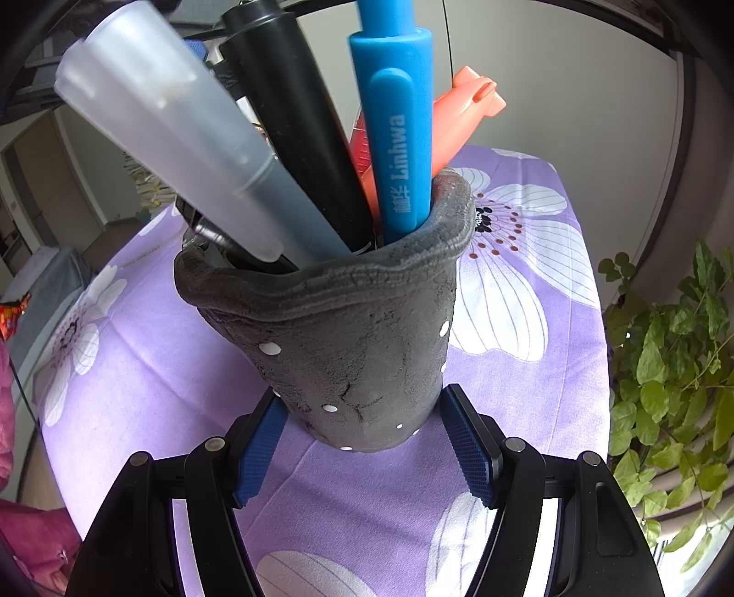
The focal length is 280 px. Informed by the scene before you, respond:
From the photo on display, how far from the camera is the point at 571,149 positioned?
394mm

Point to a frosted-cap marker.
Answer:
(184, 152)

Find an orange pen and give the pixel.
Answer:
[464,115]

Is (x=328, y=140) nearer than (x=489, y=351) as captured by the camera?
Yes

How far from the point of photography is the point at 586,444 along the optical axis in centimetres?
9.1

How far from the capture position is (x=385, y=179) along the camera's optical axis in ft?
0.157

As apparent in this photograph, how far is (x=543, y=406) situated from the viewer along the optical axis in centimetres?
10.9

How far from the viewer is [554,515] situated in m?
0.075

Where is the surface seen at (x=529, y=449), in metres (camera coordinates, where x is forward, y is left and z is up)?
(0.067, -0.049, -0.040)

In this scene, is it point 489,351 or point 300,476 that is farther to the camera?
point 489,351

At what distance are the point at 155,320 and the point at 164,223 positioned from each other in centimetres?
23.9

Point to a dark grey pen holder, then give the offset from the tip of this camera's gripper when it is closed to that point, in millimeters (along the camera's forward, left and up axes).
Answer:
[358,349], offset (-71, 2, 29)

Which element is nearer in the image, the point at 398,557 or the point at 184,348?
the point at 398,557

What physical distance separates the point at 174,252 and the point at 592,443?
1.262 ft

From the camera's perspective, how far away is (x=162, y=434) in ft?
0.410

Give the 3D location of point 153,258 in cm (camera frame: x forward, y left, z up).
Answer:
(26.6, 25.2, 6.7)

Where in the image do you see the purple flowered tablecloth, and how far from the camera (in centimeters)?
[138, 368], 16.0 centimeters

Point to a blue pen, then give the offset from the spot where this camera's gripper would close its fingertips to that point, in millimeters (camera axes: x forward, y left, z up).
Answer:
(399, 138), offset (-91, -5, 64)

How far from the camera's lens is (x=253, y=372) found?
147 mm

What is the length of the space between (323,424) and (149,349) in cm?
17.3

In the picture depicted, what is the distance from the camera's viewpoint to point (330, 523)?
9.2 cm

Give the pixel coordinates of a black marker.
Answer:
(298, 129)

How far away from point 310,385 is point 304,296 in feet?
0.098
